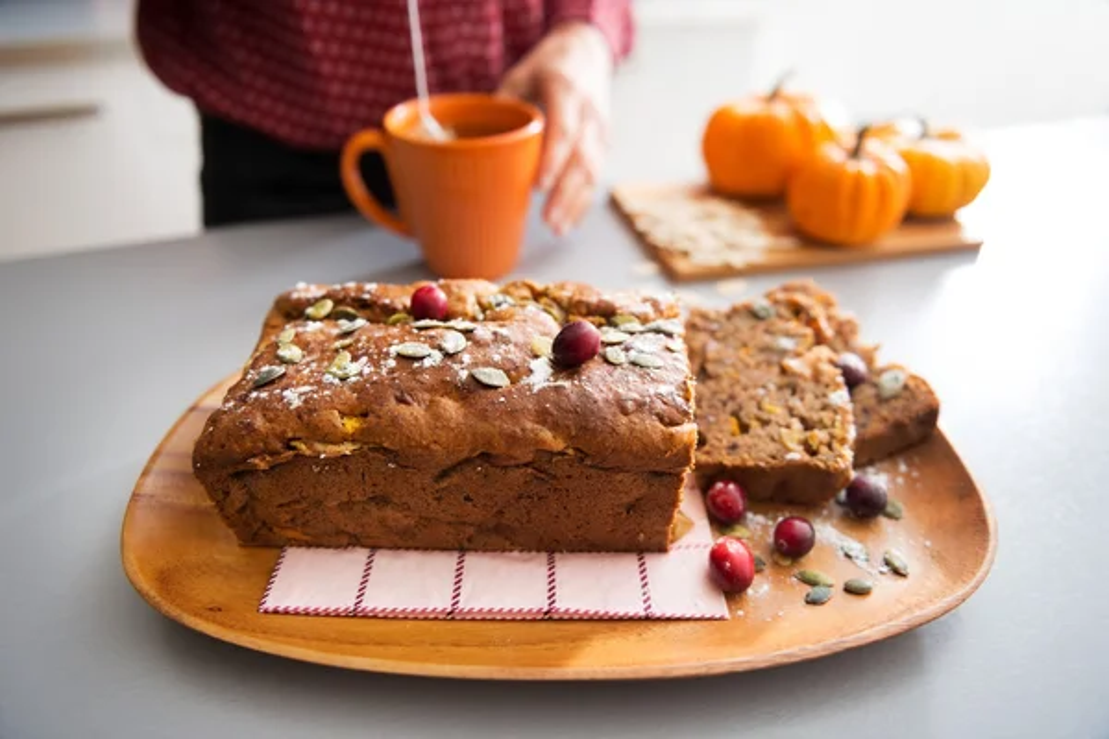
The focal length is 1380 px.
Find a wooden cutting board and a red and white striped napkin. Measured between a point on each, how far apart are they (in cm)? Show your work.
Wooden cutting board: at (756, 235), depth: about 95.4 cm
Red and white striped napkin: at (503, 584), depth: about 65.5 cm
Offset across the image: about 25.4 cm
Depth offset = 95.4 - 65.5 = 29.9 cm
Distance = sqrt(offset across the image^2 + depth offset^2) = sqrt(25.4^2 + 29.9^2) = 39.2 cm
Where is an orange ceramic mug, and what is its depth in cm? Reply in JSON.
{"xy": [455, 180], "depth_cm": 84.6}
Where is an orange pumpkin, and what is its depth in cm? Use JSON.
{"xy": [851, 193], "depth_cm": 91.5}
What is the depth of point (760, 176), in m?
0.99
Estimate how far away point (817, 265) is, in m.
0.93
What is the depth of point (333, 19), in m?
0.89
